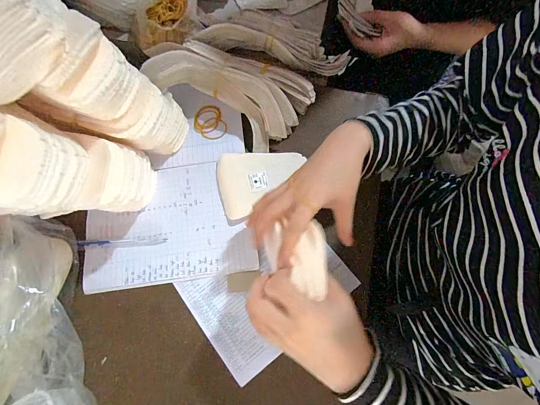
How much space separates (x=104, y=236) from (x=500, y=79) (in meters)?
0.544

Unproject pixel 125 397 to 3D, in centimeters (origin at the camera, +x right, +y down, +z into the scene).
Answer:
(-17.9, 24.1, 33.2)

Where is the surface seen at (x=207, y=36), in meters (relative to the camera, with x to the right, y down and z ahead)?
(-0.096, -0.256, 0.423)

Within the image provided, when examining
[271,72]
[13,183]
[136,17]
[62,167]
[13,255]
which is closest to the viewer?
[13,183]

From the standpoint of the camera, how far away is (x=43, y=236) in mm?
354

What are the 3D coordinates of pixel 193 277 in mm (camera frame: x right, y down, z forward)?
(-108, 106, 384)

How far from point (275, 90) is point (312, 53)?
3.83 inches

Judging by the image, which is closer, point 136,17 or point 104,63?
point 104,63

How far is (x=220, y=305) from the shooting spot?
374mm

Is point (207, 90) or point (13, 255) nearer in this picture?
point (13, 255)

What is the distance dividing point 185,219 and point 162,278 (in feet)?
0.297

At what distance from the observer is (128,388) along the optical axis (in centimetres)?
34.1

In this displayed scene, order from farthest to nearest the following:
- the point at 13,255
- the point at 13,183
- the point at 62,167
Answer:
the point at 13,255 → the point at 62,167 → the point at 13,183

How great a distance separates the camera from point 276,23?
44.6cm

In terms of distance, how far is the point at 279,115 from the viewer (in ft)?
1.343

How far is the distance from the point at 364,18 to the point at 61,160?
0.523 metres

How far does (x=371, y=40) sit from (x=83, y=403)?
0.669 meters

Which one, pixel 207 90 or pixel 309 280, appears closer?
pixel 309 280

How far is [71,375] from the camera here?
0.308 m

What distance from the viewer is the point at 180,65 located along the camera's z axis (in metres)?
0.379

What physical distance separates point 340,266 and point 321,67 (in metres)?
0.317

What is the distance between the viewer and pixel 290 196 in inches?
12.23

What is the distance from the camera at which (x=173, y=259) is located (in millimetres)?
392
